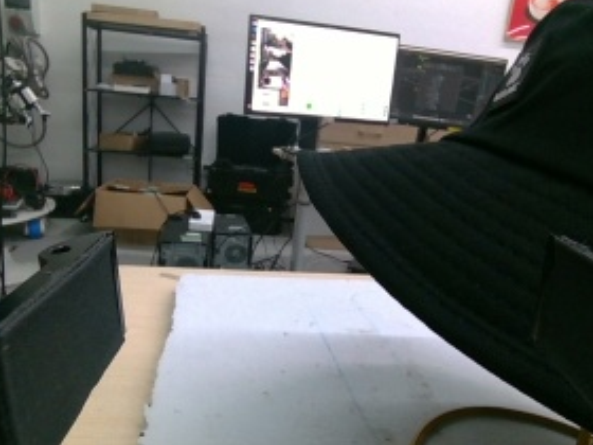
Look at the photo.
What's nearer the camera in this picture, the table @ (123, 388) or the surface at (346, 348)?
table @ (123, 388)
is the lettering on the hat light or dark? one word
light
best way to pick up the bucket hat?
pinch the brim gently
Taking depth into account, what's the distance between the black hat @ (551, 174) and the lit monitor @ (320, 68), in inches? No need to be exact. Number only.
70
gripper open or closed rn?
open, jaws wide apart
